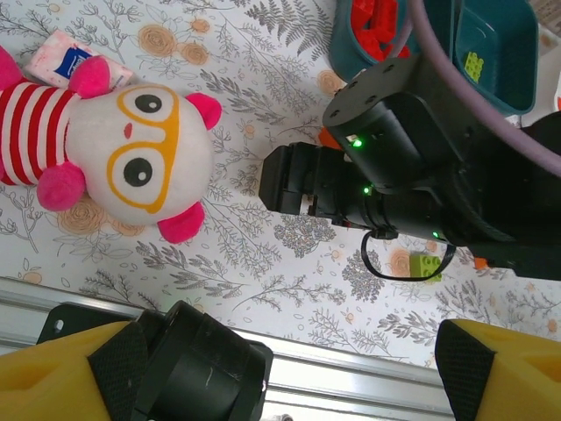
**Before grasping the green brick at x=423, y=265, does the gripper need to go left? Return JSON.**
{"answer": false}

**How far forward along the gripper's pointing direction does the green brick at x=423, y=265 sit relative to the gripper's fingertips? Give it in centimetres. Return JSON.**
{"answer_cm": 27.8}

